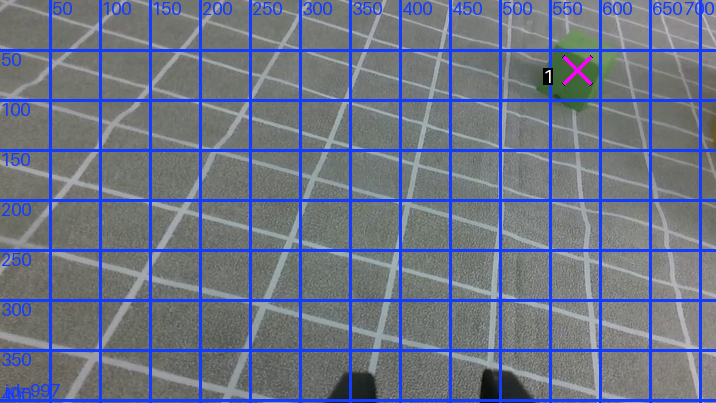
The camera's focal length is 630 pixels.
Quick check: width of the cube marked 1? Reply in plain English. About 3.8 centimeters, judging by the image.
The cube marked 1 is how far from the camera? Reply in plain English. Looks like 40.6 centimeters.
